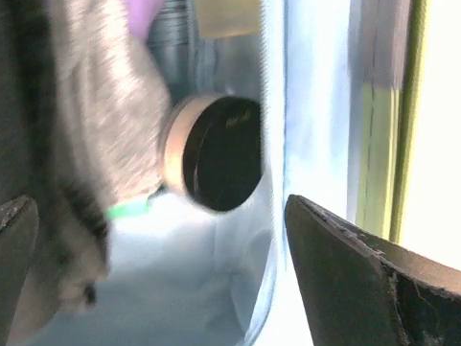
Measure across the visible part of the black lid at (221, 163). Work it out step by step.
Actual size ≈ 6.2 cm
Opposite edges: (221, 97), (221, 211)
Apparent size = 211 - 97 = 114 px
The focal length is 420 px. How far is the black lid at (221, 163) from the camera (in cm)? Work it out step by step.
Distance from the camera = focal length · actual size / apparent size = 420 · 6.2 / 114 = 22.8 cm
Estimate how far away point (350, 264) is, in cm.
9.7
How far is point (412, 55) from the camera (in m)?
0.12
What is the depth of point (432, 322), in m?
0.07
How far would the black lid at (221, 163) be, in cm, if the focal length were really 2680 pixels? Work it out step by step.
Distance from the camera = focal length · actual size / apparent size = 2680 · 6.2 / 114 = 145.8 cm
